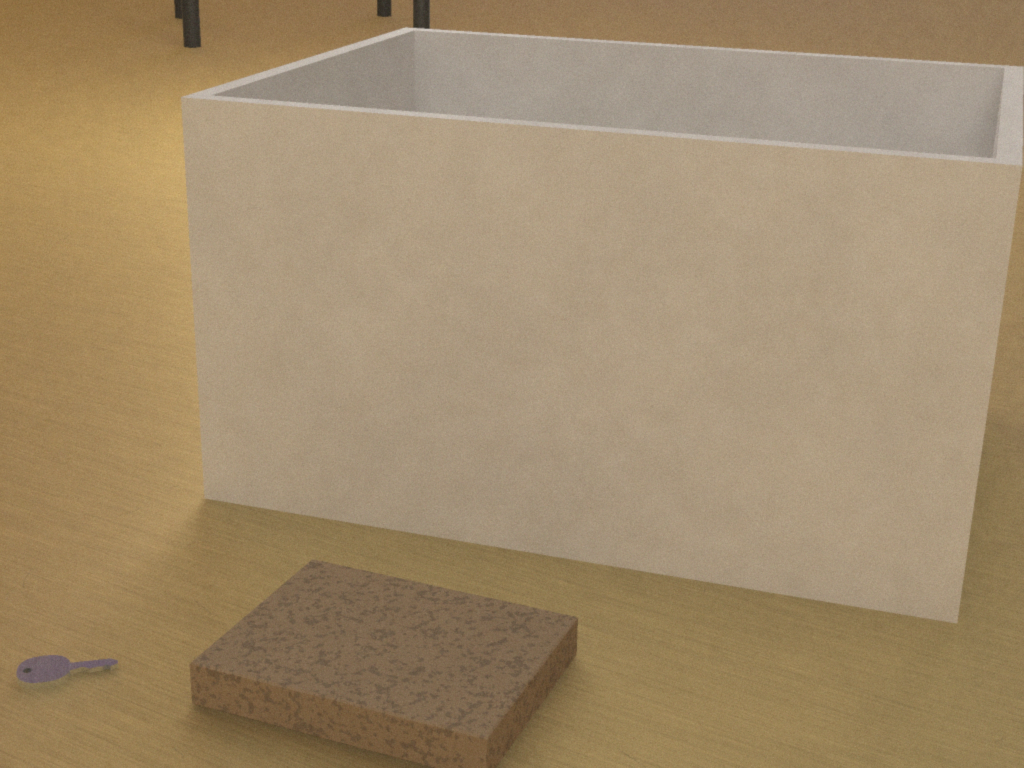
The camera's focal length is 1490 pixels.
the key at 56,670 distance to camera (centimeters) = 64.4
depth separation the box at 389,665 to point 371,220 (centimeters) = 10.9
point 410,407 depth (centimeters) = 75.8
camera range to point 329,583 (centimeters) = 68.6
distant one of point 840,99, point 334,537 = point 840,99
